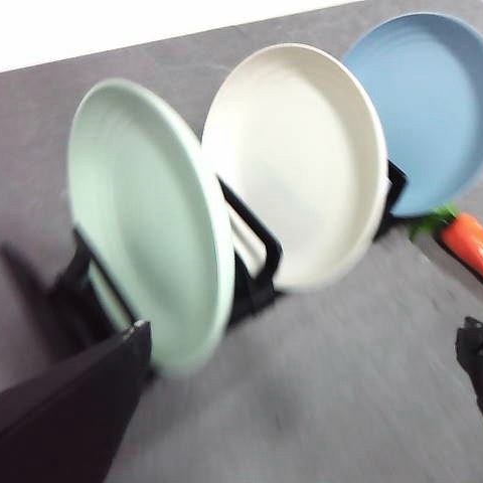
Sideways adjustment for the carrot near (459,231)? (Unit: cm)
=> Right 16.1 centimetres
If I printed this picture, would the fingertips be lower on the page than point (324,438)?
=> No
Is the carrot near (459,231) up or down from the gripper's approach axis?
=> Down
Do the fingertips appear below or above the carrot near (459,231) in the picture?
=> Below
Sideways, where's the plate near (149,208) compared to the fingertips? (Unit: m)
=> Left 0.120 metres
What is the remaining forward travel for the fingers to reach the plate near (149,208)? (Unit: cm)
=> Roughly 21.9 centimetres
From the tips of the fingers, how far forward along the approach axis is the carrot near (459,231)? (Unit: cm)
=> Roughly 34.2 centimetres
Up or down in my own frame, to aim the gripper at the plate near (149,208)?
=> Down
